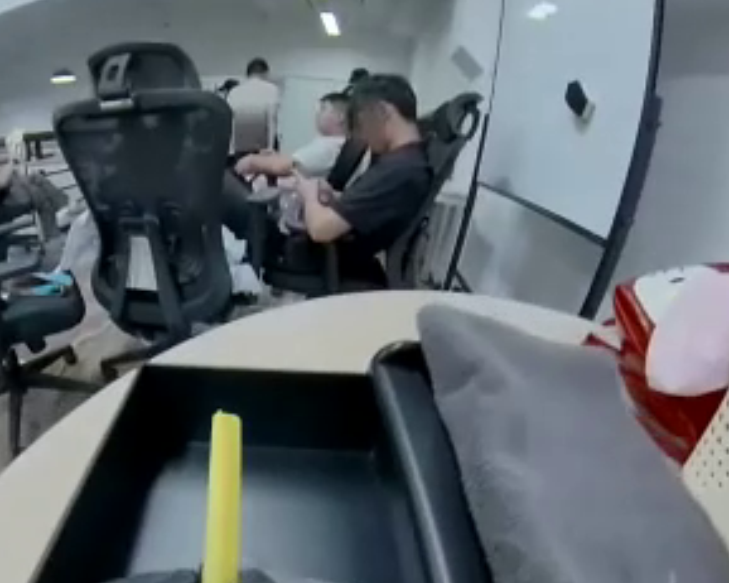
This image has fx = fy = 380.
the spot at [271, 528] camera distance (inches) ... 5.9
nearer to lens (the spot at [13, 387] / the open black box near [288, 500]) ... open black box near [288, 500]
estimated 3D distance, the open black box near [288, 500] to the spot at [530, 198] (inches) ... 52.5
the spot at [124, 339] depth from viewpoint (inches) ... 59.6
depth at the spot at [253, 387] (inches) ... 7.3
the spot at [533, 296] depth value (inches) ... 68.7
depth to the spot at [21, 198] (inches) ... 86.9
